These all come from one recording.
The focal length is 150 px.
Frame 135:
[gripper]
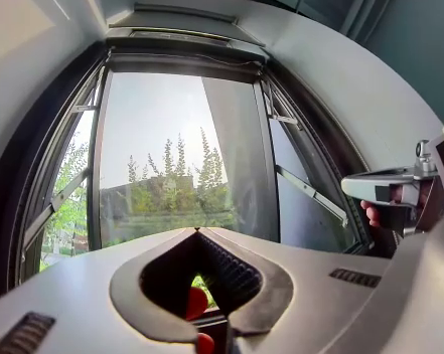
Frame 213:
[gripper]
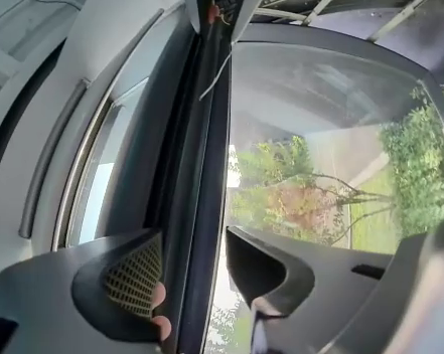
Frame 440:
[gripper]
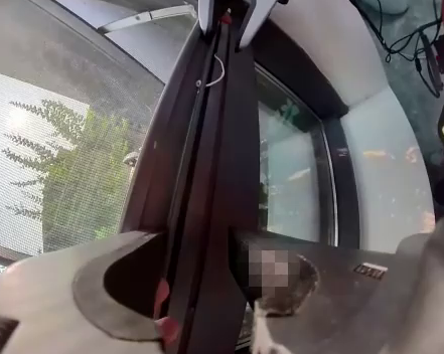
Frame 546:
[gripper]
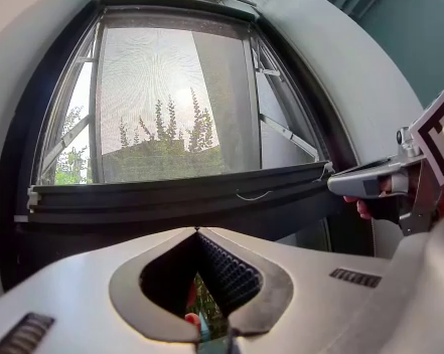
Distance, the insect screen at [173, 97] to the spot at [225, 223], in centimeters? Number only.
50.0
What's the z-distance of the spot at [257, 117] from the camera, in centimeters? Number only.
64.5
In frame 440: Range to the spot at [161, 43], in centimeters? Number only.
35.0
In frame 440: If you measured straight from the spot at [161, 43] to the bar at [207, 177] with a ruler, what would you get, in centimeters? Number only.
51.3
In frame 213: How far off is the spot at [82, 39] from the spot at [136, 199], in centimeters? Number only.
69.9
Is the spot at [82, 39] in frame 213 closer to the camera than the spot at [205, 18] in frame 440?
Nope
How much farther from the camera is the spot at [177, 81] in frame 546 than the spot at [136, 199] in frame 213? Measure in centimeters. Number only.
38.9
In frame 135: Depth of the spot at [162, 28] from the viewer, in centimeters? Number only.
42.2
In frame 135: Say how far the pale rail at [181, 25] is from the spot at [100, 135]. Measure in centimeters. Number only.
63.2
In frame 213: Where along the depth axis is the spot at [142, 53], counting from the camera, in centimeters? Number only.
37.5
